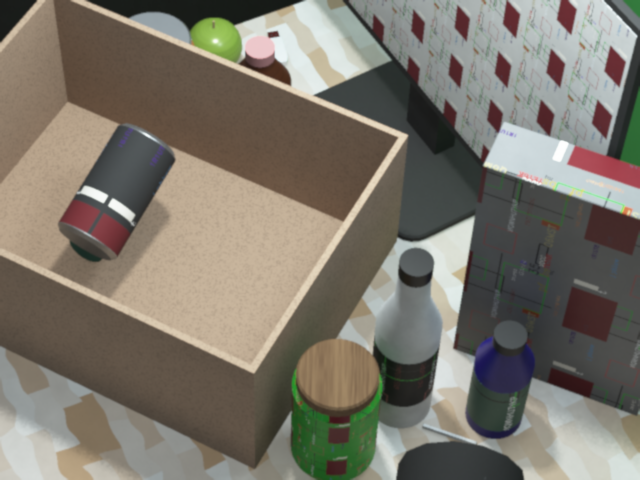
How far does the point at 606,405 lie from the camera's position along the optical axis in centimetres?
164.5

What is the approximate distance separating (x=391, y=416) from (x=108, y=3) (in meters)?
0.790

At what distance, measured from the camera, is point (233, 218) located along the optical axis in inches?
69.35

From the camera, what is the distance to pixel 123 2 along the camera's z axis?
2.166 meters

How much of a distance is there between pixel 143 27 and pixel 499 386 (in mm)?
501

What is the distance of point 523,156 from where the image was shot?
1.452 meters

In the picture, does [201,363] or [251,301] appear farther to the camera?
[251,301]

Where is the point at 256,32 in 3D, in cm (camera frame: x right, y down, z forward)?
(-7.1, -23.3, 191.9)

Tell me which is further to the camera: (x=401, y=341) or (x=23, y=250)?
(x=23, y=250)

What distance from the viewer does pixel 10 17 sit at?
82.36 inches

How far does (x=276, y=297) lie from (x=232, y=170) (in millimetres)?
164

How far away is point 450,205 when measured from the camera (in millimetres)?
1770

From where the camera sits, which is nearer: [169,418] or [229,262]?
[169,418]

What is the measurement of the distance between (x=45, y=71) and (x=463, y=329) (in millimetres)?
511

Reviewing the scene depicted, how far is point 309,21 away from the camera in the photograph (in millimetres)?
1931

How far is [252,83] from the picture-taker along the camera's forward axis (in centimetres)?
166.3

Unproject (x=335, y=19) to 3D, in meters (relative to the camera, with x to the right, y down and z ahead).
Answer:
(0.018, -0.249, 1.934)
